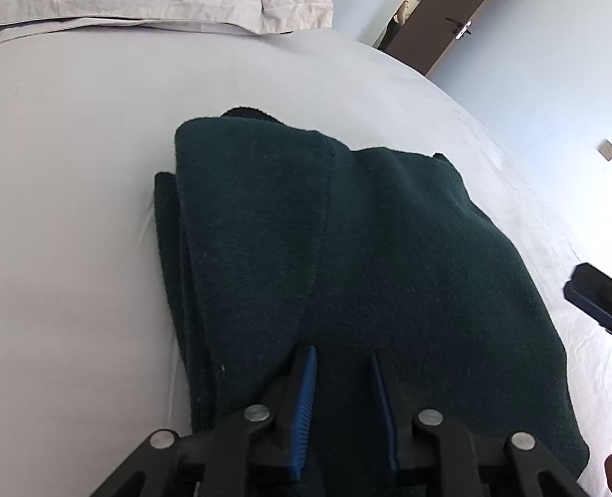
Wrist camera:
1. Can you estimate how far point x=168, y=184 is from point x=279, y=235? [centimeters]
As the crow flies, point x=279, y=235 to point x=168, y=184 is 6.6 centimeters.
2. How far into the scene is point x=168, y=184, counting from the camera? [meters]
In camera coordinates, point x=168, y=184 has a depth of 0.145 meters.
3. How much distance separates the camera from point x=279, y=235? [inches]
The camera sees point x=279, y=235 at a depth of 5.2 inches.
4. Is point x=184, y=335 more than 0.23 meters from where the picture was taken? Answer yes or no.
No.
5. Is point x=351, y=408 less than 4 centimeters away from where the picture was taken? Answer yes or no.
No.
